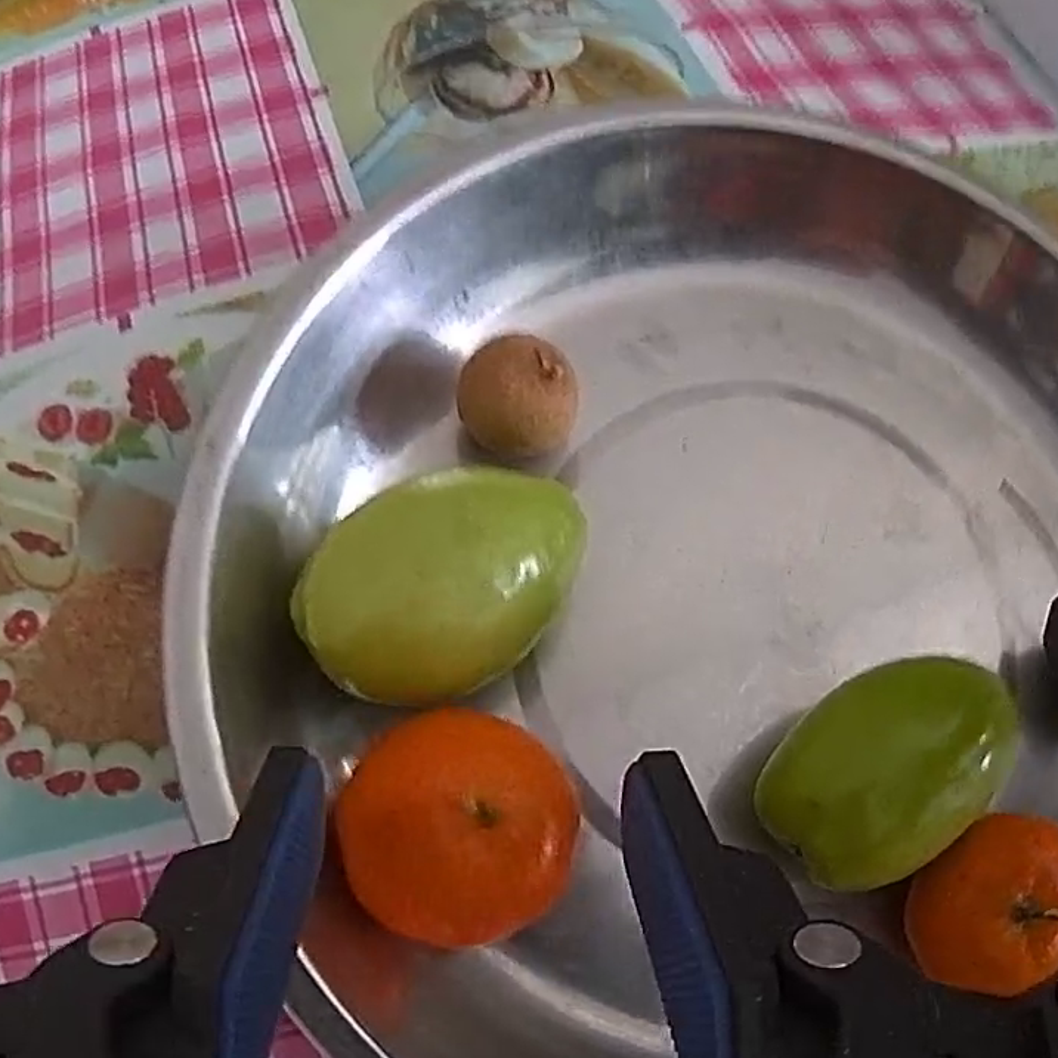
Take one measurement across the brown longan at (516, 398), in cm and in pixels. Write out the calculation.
Real size ≈ 2.5 cm
Edge pixels: (455, 398), (579, 398)
Size in pixels = 579 − 455 = 124 px
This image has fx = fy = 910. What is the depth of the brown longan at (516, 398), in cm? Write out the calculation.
Depth = focal length × real size / size in pixels = 910 × 2.5 / 124 = 18.3 cm
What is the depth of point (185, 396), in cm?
20.0
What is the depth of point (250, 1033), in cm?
7.1
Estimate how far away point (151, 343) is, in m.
0.20
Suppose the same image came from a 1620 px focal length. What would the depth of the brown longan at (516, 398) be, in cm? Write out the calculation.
Depth = focal length × real size / size in pixels = 1620 × 2.5 / 124 = 32.7 cm
